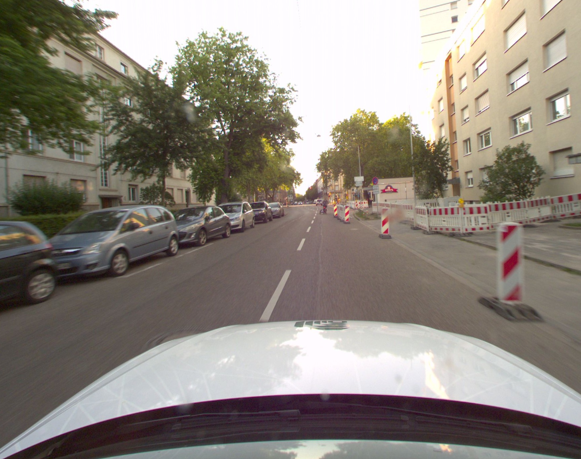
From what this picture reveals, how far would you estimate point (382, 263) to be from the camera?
24.9ft

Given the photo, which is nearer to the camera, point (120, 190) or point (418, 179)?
point (120, 190)

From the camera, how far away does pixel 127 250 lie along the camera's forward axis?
8.08m

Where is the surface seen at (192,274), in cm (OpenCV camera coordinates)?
(-201, 91, 706)

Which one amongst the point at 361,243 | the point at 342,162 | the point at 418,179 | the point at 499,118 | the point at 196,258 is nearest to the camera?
the point at 196,258

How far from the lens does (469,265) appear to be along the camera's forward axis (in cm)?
681

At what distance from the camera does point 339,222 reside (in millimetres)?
21137

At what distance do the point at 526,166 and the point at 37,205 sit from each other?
78.1 ft

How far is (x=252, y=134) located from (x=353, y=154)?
103 ft

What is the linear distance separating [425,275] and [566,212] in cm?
1113

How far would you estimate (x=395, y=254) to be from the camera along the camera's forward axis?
869 centimetres

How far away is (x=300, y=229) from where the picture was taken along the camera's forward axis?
17448 millimetres

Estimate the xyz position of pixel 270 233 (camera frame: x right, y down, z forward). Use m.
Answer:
(-0.85, 0.17, 15.29)

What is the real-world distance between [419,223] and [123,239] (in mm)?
11908

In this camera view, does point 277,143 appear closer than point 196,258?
No

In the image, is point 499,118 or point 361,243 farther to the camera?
point 499,118

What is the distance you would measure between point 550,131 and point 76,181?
30602 mm

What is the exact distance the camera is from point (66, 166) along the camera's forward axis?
23619 mm

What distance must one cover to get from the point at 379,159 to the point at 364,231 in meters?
42.0

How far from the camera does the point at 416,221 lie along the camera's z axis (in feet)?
49.1

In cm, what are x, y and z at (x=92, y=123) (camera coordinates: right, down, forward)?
(-728, -391, 1228)

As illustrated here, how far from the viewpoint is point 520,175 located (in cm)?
1494

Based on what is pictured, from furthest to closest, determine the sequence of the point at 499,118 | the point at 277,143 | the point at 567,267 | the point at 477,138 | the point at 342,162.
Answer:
1. the point at 342,162
2. the point at 277,143
3. the point at 477,138
4. the point at 499,118
5. the point at 567,267
